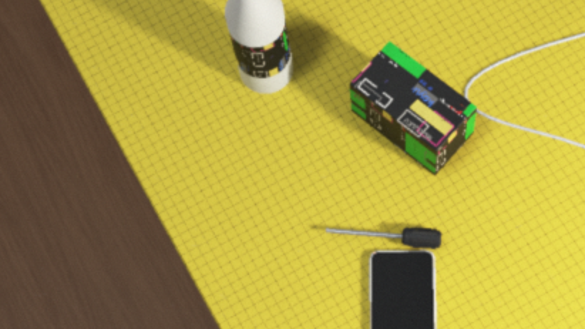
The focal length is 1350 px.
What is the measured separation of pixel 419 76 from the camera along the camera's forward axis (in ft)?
4.626

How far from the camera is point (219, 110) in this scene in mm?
1493

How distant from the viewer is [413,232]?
4.602 ft

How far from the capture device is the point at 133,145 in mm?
1485

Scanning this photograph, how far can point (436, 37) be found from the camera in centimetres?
150.6

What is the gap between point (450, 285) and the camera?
4.593 feet

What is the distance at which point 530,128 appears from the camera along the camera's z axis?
1.455 meters
